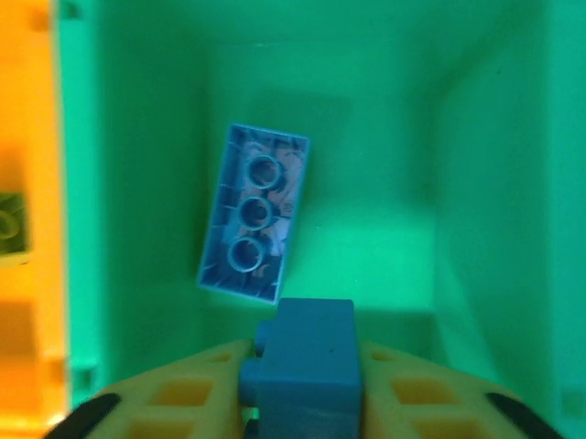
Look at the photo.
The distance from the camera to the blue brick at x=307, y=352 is 76mm.
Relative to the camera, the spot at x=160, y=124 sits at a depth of 118mm.
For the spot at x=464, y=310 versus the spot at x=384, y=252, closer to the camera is the spot at x=464, y=310.
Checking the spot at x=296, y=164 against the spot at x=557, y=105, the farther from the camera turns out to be the spot at x=296, y=164.
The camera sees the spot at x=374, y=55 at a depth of 150mm.
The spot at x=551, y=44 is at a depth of 75mm.
